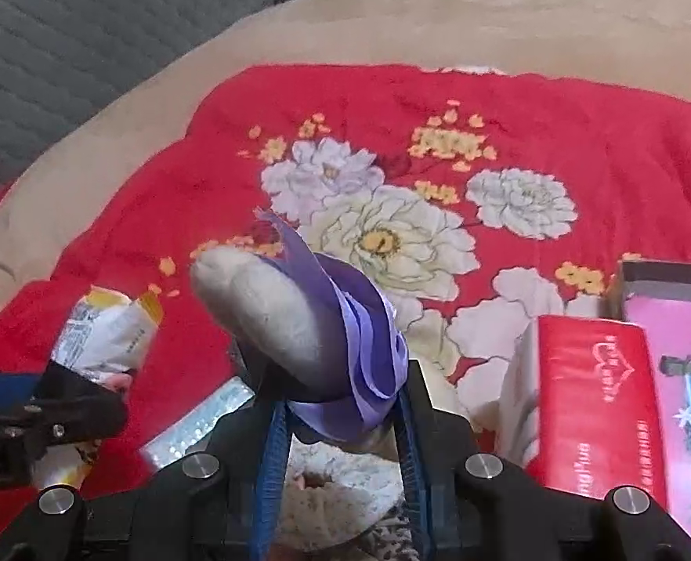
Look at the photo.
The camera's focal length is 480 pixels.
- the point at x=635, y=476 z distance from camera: 16.9 centimetres
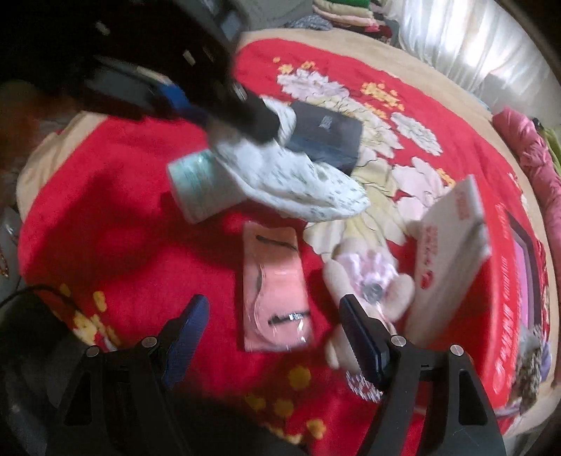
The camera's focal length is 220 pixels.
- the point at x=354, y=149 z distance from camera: 14.7 centimetres
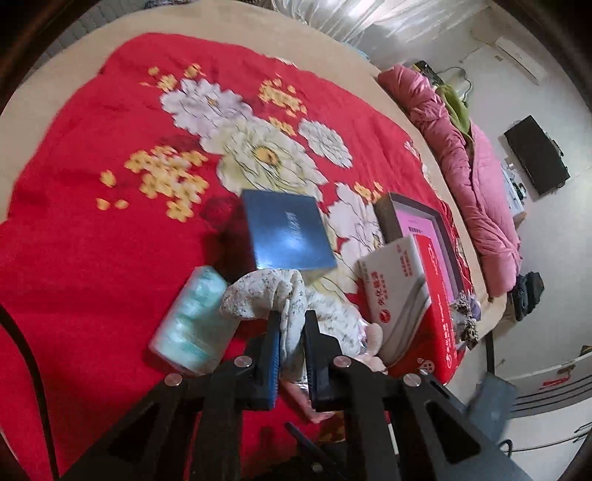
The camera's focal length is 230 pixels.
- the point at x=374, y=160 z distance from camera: 42.5 centimetres
